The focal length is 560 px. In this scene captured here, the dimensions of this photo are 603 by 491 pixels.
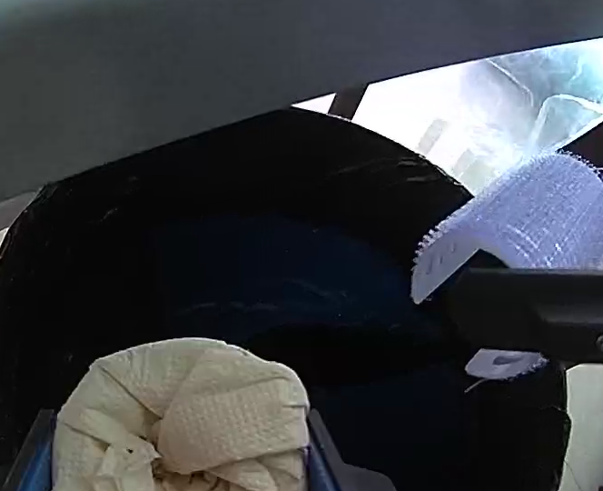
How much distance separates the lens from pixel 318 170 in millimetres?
252

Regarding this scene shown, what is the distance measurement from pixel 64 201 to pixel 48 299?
37mm

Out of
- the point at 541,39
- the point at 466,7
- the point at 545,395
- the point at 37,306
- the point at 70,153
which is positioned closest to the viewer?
the point at 70,153

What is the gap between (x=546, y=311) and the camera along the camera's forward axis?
0.11 meters

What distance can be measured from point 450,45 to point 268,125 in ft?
0.41

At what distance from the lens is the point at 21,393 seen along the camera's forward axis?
0.569 ft

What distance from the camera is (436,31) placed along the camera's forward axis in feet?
0.36

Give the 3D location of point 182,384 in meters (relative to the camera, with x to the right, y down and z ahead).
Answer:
(-0.023, 0.027, 0.106)

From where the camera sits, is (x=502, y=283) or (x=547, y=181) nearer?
(x=502, y=283)

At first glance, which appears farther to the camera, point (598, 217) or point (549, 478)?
point (549, 478)

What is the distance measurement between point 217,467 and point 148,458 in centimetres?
1.3

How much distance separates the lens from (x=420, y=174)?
0.25 meters

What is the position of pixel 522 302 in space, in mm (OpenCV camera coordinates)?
(48, 11, 113)

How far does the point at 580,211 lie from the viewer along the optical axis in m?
0.14

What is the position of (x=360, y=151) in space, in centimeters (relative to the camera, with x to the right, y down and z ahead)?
(2.7, -4.2, 24.9)

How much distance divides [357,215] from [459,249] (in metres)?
0.14

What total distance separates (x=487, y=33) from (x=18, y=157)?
0.10m

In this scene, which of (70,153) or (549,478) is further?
(549,478)

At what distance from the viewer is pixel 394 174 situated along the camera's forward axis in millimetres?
252

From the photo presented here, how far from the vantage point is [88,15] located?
0.06 meters

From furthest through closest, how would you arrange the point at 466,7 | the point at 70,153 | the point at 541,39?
the point at 541,39 > the point at 466,7 > the point at 70,153

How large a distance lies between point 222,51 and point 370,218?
0.622 feet

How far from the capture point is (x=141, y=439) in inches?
3.88
